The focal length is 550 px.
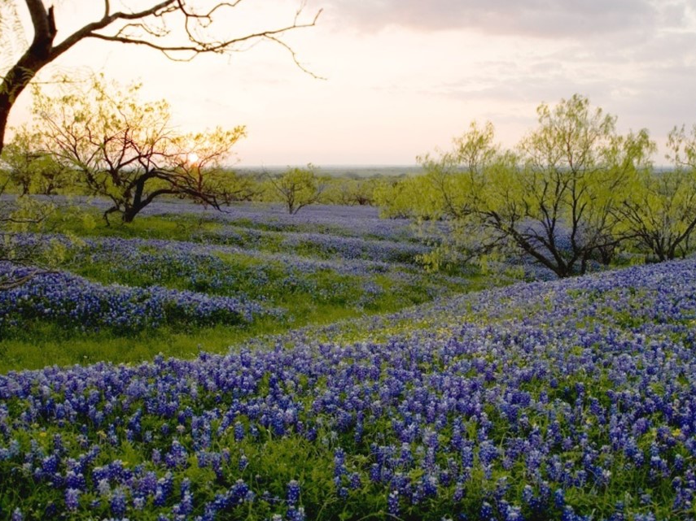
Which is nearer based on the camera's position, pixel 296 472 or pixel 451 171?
pixel 296 472

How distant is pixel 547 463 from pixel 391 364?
2707mm

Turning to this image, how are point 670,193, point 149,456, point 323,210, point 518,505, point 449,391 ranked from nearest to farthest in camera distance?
point 518,505 → point 149,456 → point 449,391 → point 670,193 → point 323,210

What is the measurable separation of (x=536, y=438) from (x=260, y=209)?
58390 millimetres

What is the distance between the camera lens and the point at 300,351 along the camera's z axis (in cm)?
774

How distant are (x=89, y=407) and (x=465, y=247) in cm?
2070

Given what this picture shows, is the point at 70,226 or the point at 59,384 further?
the point at 70,226

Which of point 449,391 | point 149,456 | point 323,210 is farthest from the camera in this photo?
point 323,210

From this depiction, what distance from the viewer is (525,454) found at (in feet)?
15.2

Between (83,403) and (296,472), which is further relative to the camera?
(83,403)

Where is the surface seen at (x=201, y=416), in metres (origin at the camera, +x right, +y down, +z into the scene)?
(-1.39, 1.49, 5.31)

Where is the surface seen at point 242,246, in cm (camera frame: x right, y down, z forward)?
(-548, -72, 2915)

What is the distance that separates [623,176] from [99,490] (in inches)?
897

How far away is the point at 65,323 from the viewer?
13.8 m

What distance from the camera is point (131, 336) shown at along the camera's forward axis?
13.9 meters

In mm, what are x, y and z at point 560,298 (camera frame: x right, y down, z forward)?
(4595, 827, 11834)

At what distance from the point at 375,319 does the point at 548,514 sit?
1057 centimetres

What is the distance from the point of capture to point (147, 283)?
1878 centimetres

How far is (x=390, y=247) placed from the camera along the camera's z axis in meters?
32.7

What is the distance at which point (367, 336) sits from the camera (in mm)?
10361

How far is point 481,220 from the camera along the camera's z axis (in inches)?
949

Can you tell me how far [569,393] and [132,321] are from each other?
37.4 ft

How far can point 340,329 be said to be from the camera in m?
12.9
